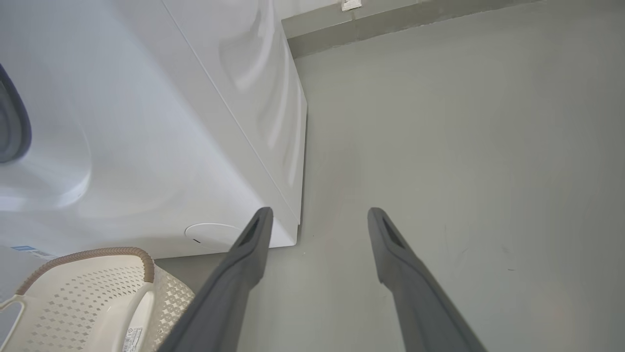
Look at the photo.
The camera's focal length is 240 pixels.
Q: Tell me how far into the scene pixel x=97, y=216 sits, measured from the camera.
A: 32.4 centimetres
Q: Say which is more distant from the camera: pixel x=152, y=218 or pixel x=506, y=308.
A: pixel x=152, y=218
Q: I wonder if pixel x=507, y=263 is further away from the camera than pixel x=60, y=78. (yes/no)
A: yes
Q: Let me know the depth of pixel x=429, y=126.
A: 48.1 centimetres
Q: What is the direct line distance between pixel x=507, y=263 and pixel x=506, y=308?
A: 5.7 centimetres
